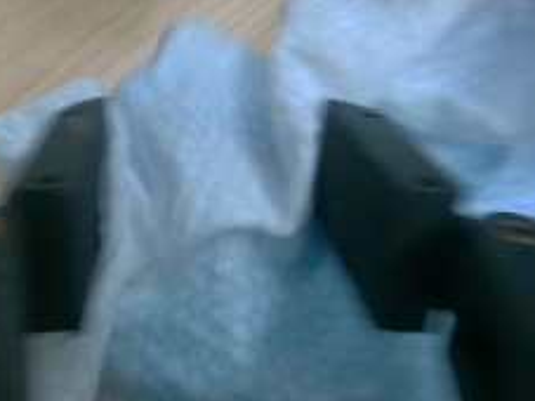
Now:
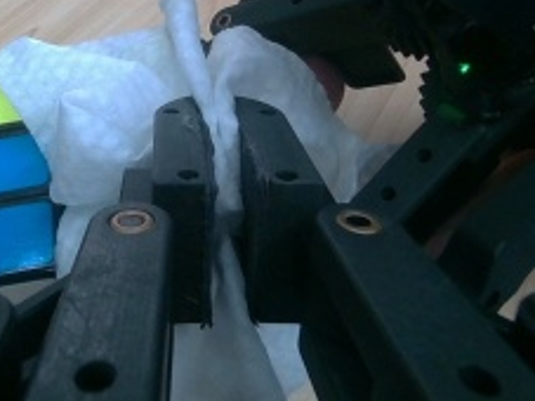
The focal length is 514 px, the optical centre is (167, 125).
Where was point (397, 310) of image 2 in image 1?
on the gripper
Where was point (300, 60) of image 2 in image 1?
moved
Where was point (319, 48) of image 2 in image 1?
moved
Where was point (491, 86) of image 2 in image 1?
moved
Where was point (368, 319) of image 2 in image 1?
on the gripper
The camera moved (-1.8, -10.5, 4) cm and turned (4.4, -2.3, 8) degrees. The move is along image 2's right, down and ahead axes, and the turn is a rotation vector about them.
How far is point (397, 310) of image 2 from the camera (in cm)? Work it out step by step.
Same point in image 1: it moves with the camera, so can't triangulate
Depth ≈ 5.5 cm
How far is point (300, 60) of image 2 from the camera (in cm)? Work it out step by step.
Same point in image 1: it moved, so can't triangulate
Depth ≈ 14.1 cm
